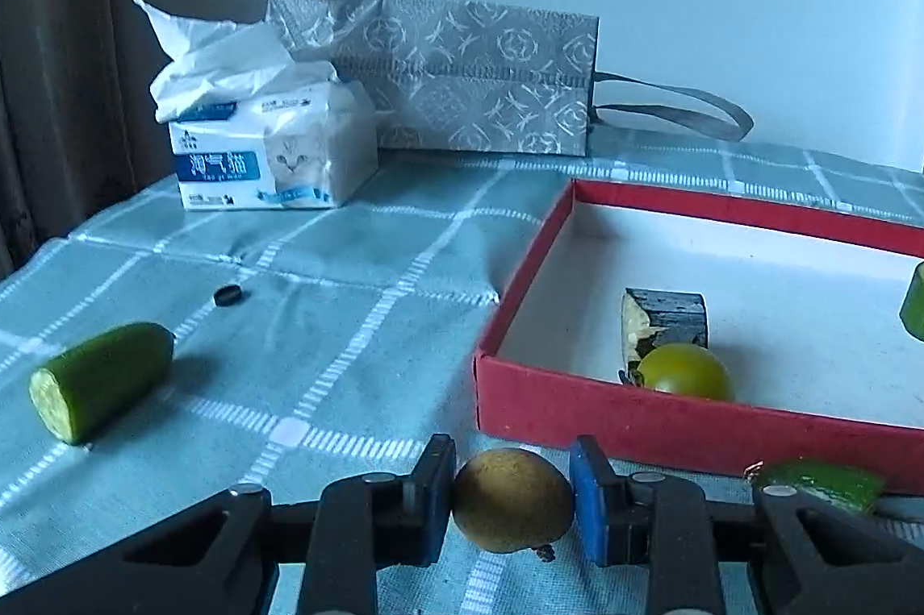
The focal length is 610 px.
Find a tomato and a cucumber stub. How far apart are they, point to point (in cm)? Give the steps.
Tomato: pixel (691, 370), depth ≈ 18.9 cm
Cucumber stub: pixel (113, 370), depth ≈ 20.1 cm
Difference in the image plane ≈ 21.6 cm
Depth difference = 20.1 − 18.9 = 1.2 cm
Total distance = √(difference in the image plane² + depth difference²) = √(21.6² + 1.2²) = 21.6 cm
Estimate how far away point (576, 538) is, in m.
0.168
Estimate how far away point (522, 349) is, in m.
0.233
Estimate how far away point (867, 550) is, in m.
0.073
